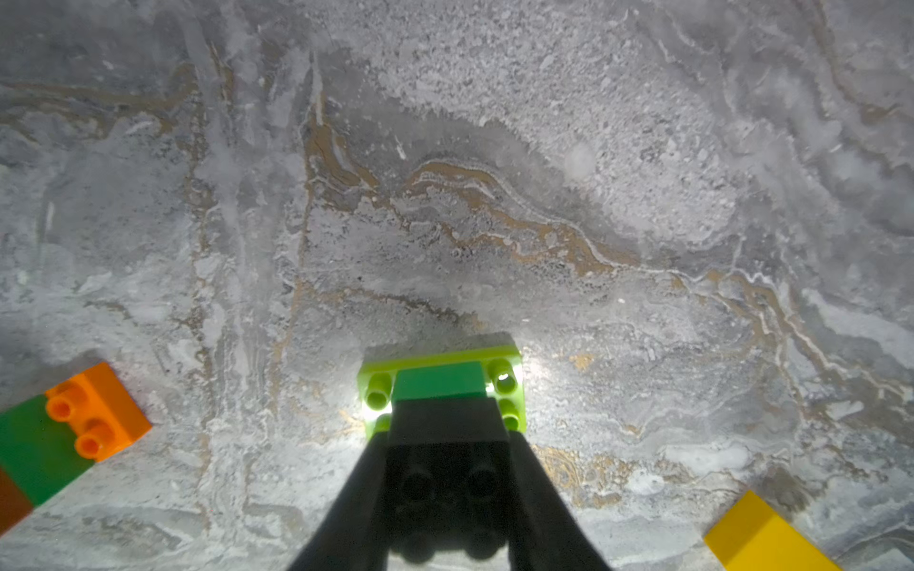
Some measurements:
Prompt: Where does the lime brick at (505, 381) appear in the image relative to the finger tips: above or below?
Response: above

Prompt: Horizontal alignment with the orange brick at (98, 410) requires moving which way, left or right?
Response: left

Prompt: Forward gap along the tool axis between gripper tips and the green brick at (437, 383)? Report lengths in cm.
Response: 1.6

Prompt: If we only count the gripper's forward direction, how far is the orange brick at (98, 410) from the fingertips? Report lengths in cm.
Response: 2.0

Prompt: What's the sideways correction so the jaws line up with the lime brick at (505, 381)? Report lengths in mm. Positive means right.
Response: 20

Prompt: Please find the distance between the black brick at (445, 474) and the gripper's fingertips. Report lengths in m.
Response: 0.016

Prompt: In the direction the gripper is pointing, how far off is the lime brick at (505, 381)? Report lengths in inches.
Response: 0.9

